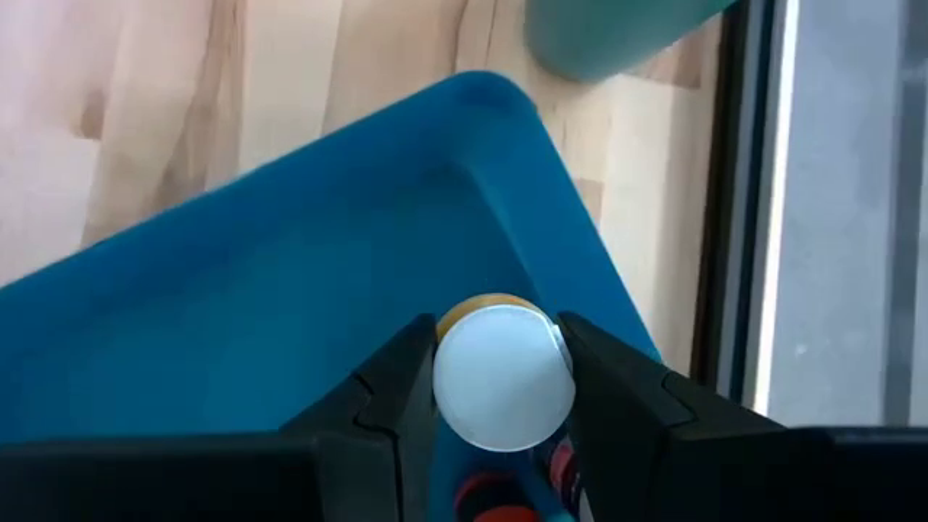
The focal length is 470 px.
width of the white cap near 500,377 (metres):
0.025
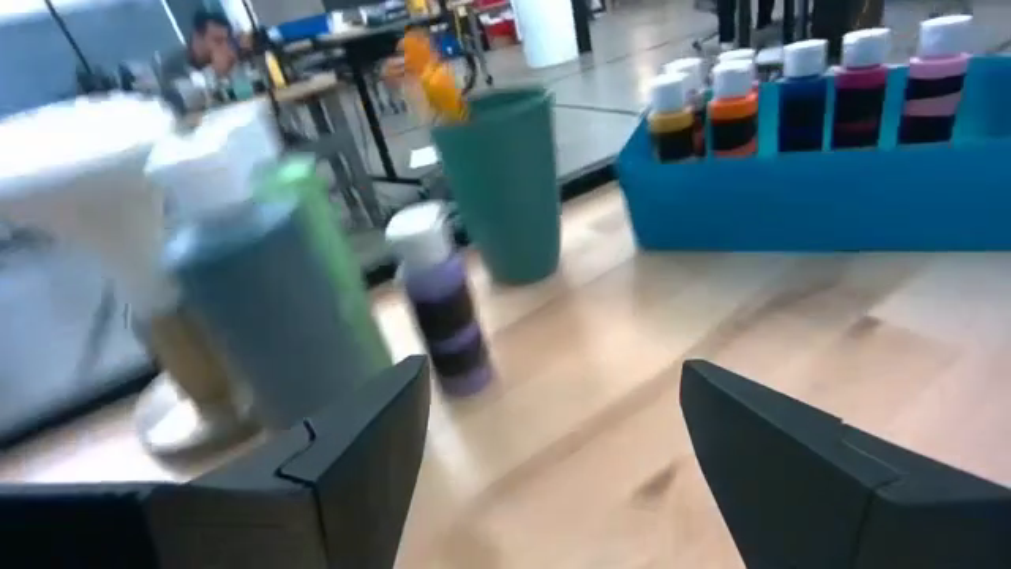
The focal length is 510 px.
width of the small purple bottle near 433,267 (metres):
0.029
